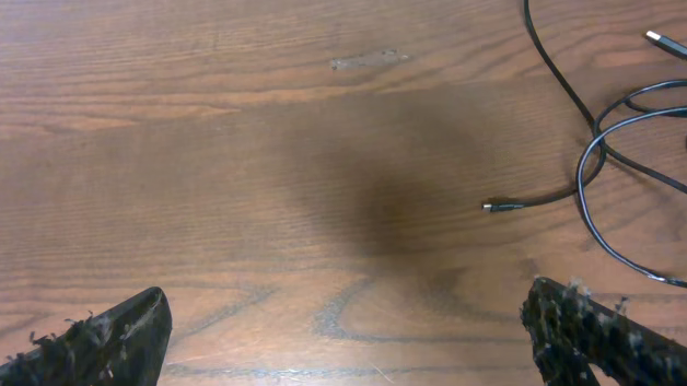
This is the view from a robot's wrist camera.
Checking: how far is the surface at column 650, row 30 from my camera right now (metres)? I'd estimate 0.377 metres.
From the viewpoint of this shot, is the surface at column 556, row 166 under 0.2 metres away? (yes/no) No.
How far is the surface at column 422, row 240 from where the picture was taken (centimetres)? Roughly 30.7 centimetres from the viewpoint.
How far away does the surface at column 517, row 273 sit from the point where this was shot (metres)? Its depth is about 0.294 metres.
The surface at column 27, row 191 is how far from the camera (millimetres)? It's 337 millimetres away.
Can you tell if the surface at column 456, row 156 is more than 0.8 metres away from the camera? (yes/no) No.
